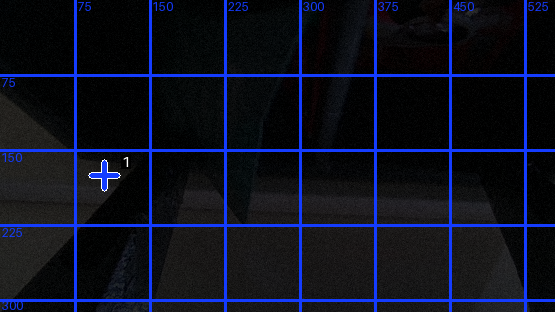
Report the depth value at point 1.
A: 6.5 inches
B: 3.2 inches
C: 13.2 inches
A

